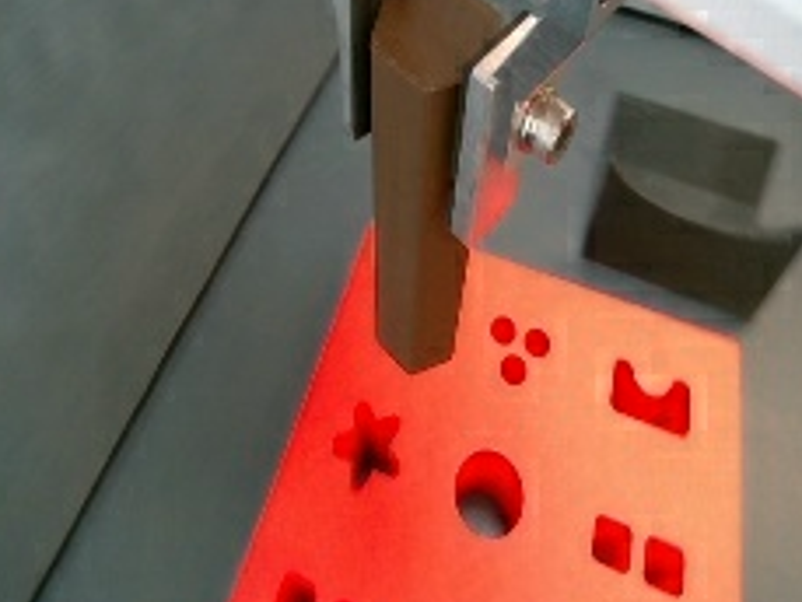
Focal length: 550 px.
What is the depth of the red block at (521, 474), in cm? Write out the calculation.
Physical size: about 24.0 cm
Edges: (278, 474), (740, 474)
Size in the image = 740 - 278 = 462 px
Depth = focal length * physical size / size in the image = 550 * 24.0 / 462 = 28.6 cm
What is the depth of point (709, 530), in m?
0.269
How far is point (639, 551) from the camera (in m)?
0.266
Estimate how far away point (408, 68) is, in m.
0.125
